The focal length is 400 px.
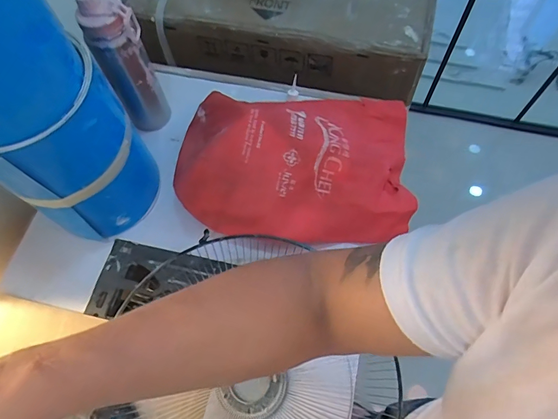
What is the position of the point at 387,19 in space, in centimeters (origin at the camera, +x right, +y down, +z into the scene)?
(23.0, -40.0, 84.0)

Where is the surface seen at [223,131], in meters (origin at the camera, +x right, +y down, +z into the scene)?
(-0.089, -0.126, 0.644)

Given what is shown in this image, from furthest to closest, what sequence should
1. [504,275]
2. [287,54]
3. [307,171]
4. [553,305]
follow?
1. [287,54]
2. [307,171]
3. [504,275]
4. [553,305]

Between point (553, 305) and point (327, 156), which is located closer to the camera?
point (553, 305)

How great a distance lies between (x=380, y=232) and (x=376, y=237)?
0.48 inches

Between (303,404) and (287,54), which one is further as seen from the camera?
(287,54)

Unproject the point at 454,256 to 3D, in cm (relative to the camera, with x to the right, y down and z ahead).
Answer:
(11.2, 3.0, 25.3)

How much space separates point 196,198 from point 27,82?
265 millimetres

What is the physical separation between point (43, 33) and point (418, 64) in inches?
25.19

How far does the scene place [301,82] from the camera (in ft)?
2.977

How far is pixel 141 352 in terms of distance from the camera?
266mm

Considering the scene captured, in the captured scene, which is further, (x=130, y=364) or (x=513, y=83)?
(x=513, y=83)

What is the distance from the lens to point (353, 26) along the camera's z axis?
2.807ft

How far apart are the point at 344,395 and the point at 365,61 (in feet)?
2.045

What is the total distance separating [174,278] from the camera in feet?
2.124

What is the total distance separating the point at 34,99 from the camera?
1.436 ft

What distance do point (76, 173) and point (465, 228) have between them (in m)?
0.478

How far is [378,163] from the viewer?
2.298ft

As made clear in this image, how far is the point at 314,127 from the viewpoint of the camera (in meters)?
0.672

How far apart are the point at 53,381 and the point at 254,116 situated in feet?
1.546

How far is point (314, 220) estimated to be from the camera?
0.646 meters

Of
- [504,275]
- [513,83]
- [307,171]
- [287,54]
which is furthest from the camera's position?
[513,83]

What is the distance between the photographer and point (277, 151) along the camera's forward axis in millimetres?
635
